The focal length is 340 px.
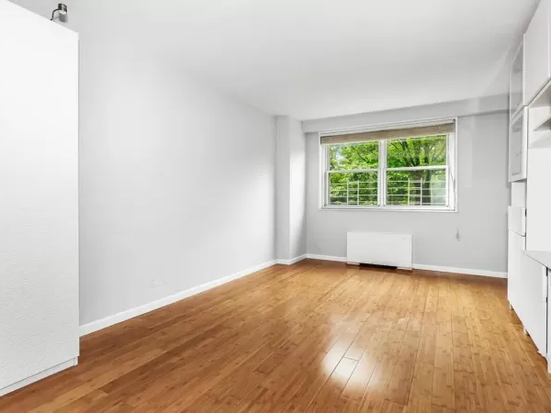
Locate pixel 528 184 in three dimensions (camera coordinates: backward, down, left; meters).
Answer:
(-2.83, -0.17, -2.01)

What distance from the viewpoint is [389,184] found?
6233mm

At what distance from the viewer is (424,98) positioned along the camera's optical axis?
5.26 metres

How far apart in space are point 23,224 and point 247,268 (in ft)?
11.8

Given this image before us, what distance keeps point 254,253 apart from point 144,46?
3.36m

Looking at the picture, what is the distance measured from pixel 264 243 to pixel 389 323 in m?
2.88

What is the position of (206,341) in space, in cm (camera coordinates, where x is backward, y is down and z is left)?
(-279, 112, 57)

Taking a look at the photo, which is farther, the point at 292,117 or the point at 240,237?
the point at 292,117

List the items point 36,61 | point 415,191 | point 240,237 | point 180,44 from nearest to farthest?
point 36,61
point 180,44
point 240,237
point 415,191

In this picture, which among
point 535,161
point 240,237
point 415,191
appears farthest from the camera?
point 415,191

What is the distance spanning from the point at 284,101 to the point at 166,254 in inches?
116

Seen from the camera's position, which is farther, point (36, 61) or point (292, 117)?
point (292, 117)

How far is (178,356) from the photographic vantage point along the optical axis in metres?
2.51

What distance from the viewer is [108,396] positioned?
1.95 m

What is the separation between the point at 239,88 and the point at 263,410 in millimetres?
3884

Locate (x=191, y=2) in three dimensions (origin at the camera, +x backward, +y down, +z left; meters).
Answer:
(-2.64, -1.60, 0.66)

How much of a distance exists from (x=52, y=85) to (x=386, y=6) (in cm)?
252

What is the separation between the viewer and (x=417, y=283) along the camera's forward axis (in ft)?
16.2

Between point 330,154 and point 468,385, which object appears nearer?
point 468,385

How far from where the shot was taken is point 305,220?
6813 millimetres

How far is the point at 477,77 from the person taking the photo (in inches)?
172

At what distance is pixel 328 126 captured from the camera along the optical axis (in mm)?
6451

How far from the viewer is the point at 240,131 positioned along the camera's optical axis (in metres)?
5.14
